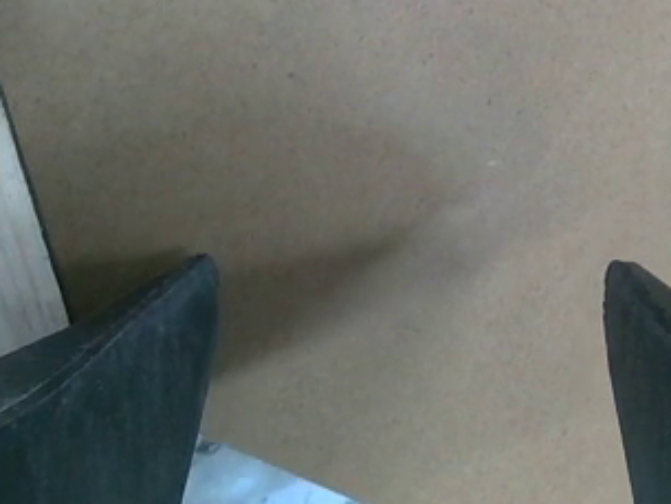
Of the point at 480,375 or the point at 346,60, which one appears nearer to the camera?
the point at 346,60

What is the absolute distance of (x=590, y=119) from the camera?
0.176 metres

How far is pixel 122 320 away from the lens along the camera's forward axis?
0.391 feet

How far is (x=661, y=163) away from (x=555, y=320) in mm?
43

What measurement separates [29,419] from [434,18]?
0.099 meters

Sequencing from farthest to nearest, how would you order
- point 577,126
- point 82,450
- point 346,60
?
1. point 577,126
2. point 346,60
3. point 82,450

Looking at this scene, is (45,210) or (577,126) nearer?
(45,210)

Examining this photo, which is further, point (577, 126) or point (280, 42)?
point (577, 126)

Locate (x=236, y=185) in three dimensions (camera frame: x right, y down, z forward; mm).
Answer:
(-17, -12, 152)

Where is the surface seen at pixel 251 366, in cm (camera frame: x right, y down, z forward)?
(-1.5, 2.1, 16.8)

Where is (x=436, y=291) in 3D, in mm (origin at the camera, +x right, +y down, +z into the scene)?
(21, 8, 177)

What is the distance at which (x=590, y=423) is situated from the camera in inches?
8.22

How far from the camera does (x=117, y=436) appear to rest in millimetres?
113

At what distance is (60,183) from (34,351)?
0.040 m

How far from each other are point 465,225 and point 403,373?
0.034 metres

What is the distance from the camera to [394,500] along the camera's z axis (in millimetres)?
195

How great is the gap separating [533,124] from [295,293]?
58 millimetres

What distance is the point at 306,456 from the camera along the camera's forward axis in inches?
7.15

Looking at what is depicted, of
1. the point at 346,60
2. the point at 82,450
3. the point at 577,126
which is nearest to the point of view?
the point at 82,450

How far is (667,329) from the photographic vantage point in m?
0.106

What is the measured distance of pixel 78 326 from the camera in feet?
0.386

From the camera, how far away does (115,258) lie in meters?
0.150
